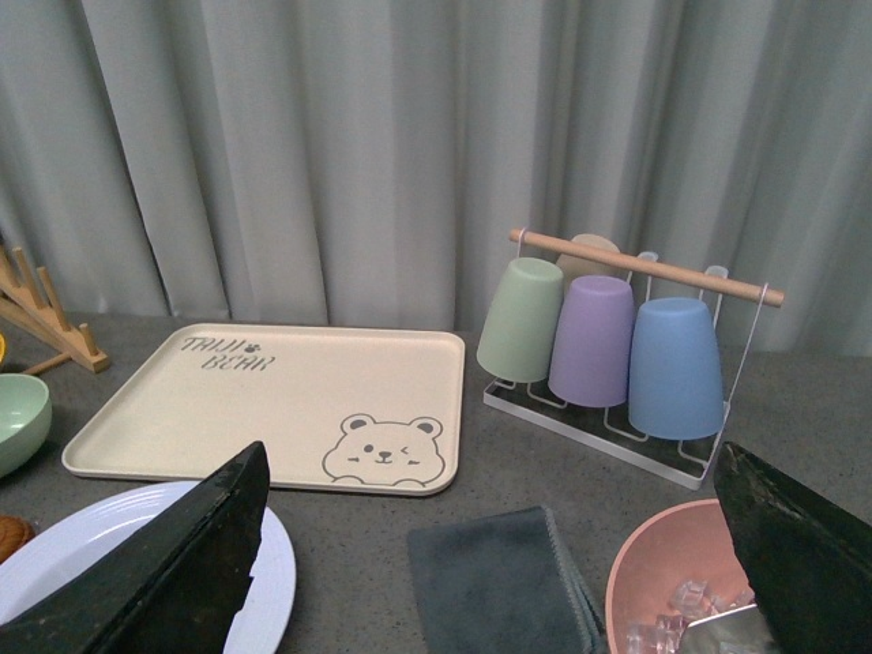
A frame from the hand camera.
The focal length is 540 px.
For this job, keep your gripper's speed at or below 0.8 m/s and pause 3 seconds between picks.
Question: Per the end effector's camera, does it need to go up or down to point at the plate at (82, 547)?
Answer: To be aimed dead at the plate at (82, 547), I should move in my camera view down.

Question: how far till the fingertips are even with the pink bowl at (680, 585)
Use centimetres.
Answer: Moving straight along its axis, the tool tip reaches the level of the pink bowl at (680, 585) after 14.9 cm.

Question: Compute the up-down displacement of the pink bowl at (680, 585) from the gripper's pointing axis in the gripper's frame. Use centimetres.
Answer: To bring the jaws onto the pink bowl at (680, 585) vertically in the wrist view, the gripper should travel 25.2 cm down.

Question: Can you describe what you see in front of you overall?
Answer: I see a cream tray with a bear drawing, a rack holding upside-down cups in pastel colours, and a folded dark cloth. Nearer to me are a white plate and a pink bowl with clear, ice-like pieces and a metal utensil in it. A green bowl and part of a wooden rack show at the left edge, and my two dark gripper fingers reach in from the bottom corners.

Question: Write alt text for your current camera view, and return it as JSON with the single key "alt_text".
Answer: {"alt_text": "Robot gripper view of assorted tableware, including a tray, cups on a rack, a plate and bowls, with a folded cloth."}

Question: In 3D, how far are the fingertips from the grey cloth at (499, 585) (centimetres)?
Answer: The straight-line distance between the gripper tips and the grey cloth at (499, 585) is 33.9 cm.

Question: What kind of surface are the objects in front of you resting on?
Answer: They are resting on a dark grey, speckled flat surface.

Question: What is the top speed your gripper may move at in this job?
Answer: My gripper may move at up to 0.8 m/s.

